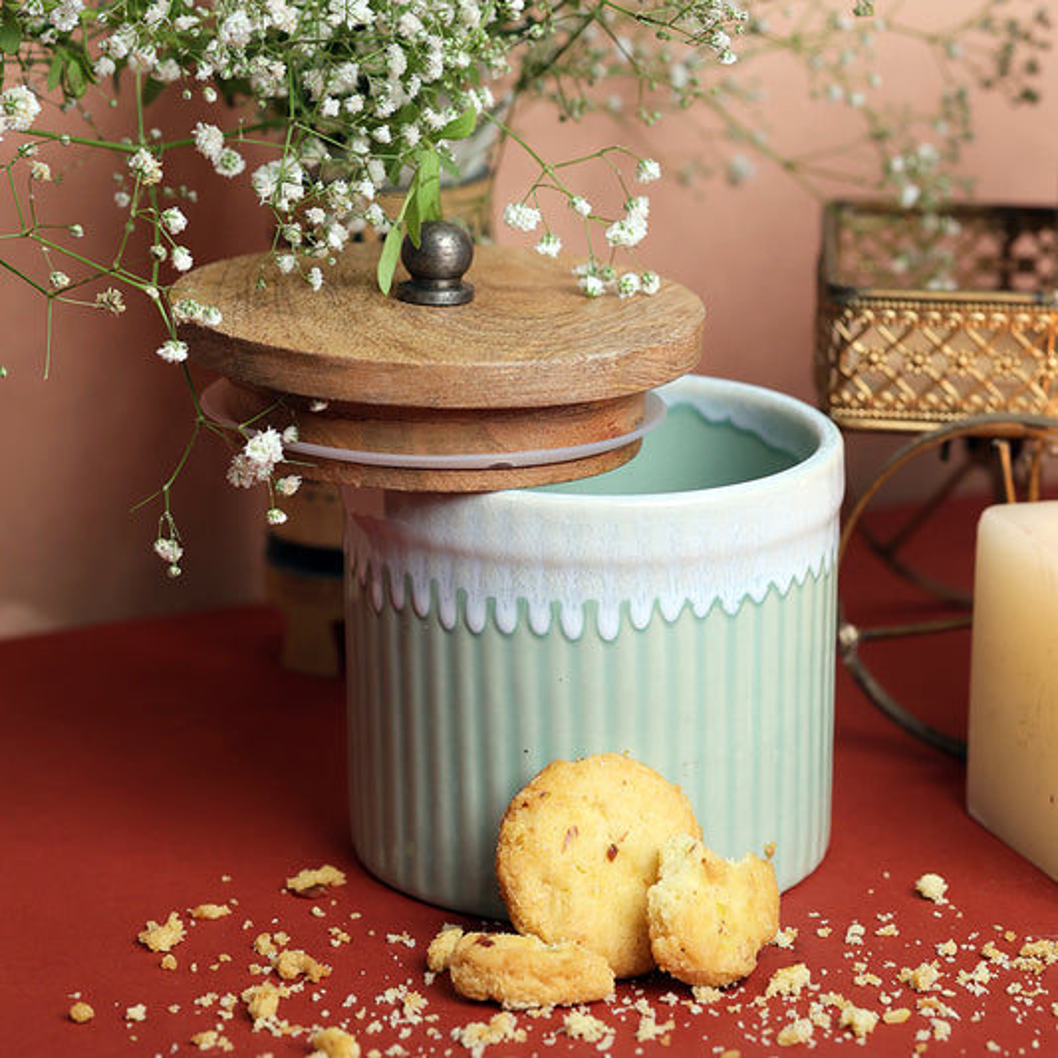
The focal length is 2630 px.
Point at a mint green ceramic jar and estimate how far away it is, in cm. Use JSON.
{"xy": [600, 642], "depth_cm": 64.6}
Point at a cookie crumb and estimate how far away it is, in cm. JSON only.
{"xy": [489, 1033], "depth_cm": 61.2}
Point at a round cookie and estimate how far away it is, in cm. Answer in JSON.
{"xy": [590, 854], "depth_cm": 63.1}
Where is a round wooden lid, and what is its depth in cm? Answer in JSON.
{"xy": [441, 364], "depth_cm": 60.8}
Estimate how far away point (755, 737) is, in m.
0.667
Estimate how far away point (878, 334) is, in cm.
80.0
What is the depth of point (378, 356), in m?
0.612
